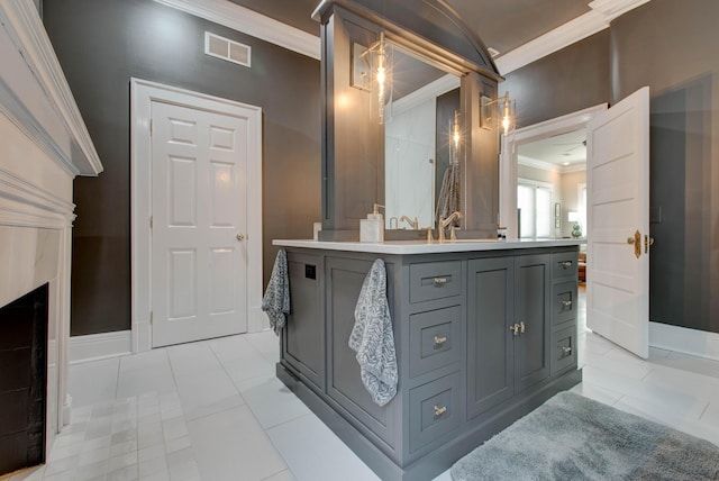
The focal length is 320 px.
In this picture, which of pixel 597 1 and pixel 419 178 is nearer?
pixel 419 178

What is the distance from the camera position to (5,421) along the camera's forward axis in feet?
4.10

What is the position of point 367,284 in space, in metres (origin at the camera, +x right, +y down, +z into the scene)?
(0.03, 0.18, 1.27)

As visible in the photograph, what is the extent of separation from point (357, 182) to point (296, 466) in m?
1.41

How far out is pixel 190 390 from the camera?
1.96m

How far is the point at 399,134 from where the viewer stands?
2.14 m

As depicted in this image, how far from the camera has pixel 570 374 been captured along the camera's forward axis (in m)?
2.00

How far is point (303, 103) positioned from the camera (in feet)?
11.3

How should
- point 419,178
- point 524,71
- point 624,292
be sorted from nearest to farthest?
point 419,178, point 624,292, point 524,71

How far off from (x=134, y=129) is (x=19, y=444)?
2.20m

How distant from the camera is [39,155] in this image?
108cm

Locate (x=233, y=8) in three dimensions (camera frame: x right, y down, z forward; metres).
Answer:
(-1.16, -2.13, 2.91)

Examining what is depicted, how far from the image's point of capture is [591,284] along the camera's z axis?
3145 millimetres

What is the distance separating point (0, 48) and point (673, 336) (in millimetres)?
4124

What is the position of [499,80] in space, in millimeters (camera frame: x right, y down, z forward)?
(1165, -1333, 2635)

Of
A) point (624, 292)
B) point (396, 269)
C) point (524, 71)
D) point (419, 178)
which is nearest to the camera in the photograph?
point (396, 269)

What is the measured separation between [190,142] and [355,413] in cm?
264

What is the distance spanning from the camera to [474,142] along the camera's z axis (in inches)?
96.7

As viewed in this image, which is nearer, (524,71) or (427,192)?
(427,192)

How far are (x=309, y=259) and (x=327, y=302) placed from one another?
0.29 m

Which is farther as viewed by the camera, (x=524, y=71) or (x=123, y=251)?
(x=524, y=71)

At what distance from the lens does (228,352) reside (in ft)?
8.57

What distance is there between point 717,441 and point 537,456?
36.5 inches
